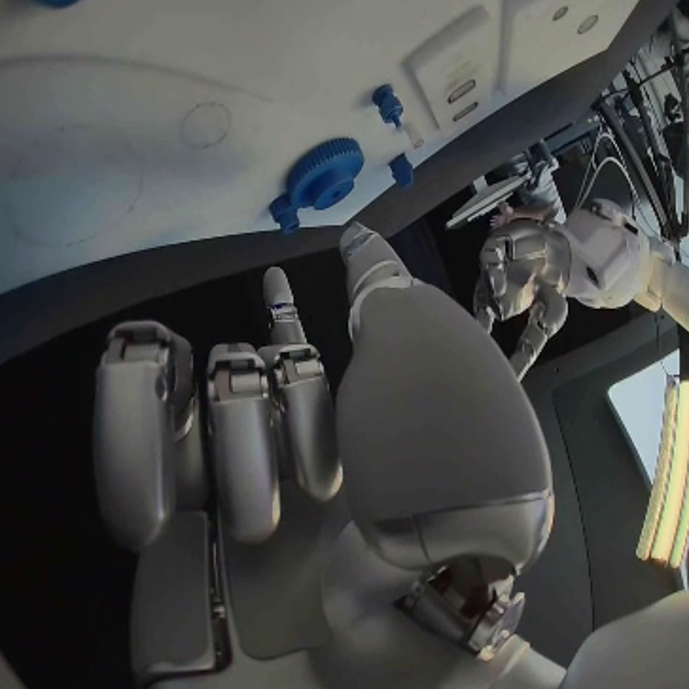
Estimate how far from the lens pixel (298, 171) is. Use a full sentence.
Pixel (298, 171) has a depth from the camera of 149 mm.

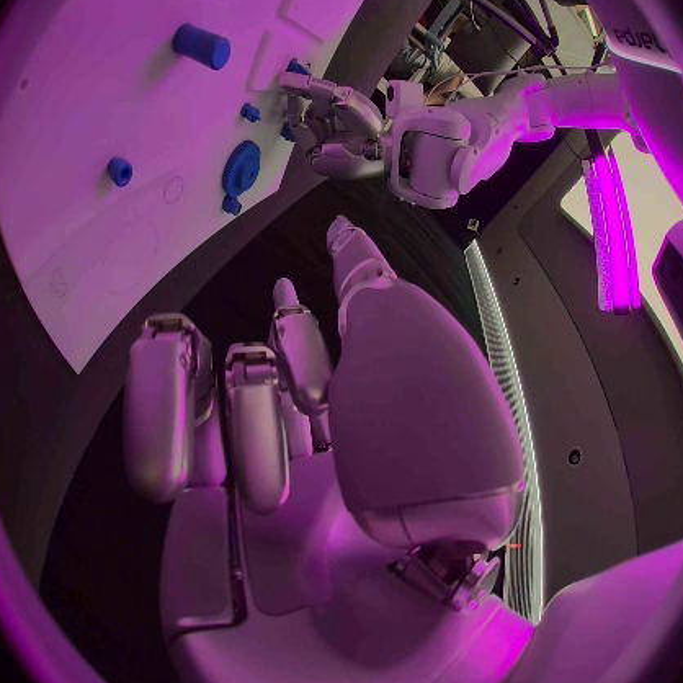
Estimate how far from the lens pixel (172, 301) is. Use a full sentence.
Pixel (172, 301) has a depth from the camera of 256 mm.

